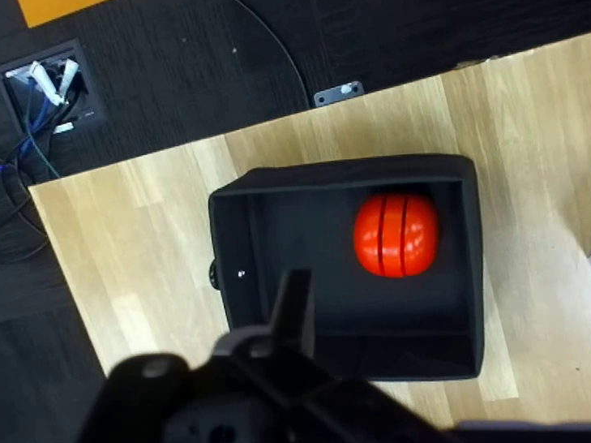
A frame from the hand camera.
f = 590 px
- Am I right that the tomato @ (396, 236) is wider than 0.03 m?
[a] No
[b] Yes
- [b]
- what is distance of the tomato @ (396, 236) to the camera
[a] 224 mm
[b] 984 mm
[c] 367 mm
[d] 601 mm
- [c]
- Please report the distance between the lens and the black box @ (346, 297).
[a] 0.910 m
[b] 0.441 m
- [b]
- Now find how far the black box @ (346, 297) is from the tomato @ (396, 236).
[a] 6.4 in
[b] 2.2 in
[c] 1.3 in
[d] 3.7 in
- [d]
